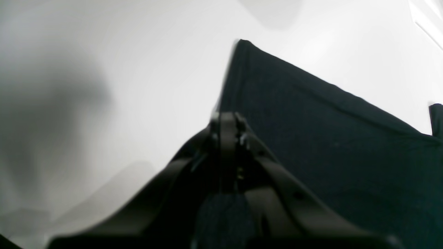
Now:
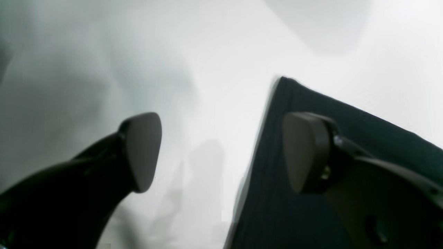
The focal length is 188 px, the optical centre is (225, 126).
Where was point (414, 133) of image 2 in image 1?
[337, 84]
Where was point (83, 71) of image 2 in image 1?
[82, 24]
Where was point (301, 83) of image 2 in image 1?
[257, 46]
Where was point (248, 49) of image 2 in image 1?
[217, 20]
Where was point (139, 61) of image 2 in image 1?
[130, 21]
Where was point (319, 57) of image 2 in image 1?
[270, 30]
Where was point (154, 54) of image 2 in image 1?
[143, 17]
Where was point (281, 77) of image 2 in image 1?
[240, 40]
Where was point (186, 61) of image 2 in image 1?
[168, 24]
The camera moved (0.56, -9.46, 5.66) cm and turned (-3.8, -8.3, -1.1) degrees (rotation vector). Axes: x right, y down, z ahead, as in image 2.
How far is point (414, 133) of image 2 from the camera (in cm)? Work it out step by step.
Match in image 1: (337, 84)
Lens distortion: small
With the camera's turn undone = (337, 84) rotated by (3.8, 8.3, 1.1) degrees = (381, 68)
Parallax in y = 68 - 133 = -65 px
Pixels from centre = 68 - 126 = -58 px
Depth = (focal length × move down - pixels from centre × move ahead) / parallax = (188 × (-9.46) - (-58) × 5.66) / (-65) = (-1778.48 - (-328.28)) / (-65) = -1450.2 / (-65) = 22.3 cm
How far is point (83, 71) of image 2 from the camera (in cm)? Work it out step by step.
Match in image 1: (82, 24)
Lens distortion: small
With the camera's turn undone = (82, 24) rotated by (3.8, 8.3, 1.1) degrees = (119, 15)
Parallax in y = 15 - 71 = -56 px
Pixels from centre = 15 - 126 = -111 px
Depth = (focal length × move down - pixels from centre × move ahead) / parallax = (188 × (-9.46) - (-111) × 5.66) / (-56) = (-1778.48 - (-628.26)) / (-56) = -1150.22 / (-56) = 20.5 cm
